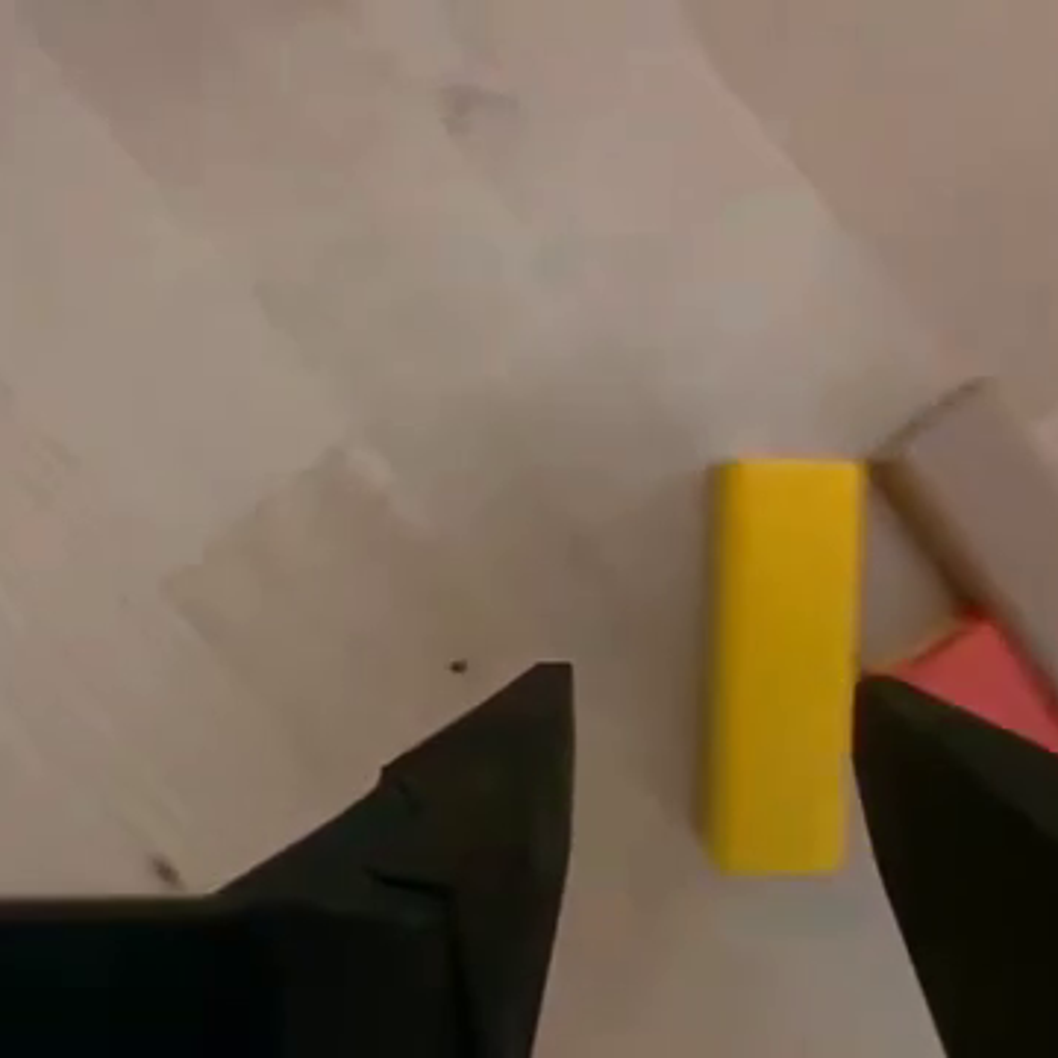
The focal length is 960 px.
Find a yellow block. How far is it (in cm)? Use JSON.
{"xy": [783, 653], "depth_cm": 16.4}
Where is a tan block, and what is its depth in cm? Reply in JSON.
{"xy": [1044, 577], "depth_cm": 16.4}
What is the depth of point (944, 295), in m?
0.174
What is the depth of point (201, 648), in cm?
17.2
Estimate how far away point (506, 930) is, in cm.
7.0
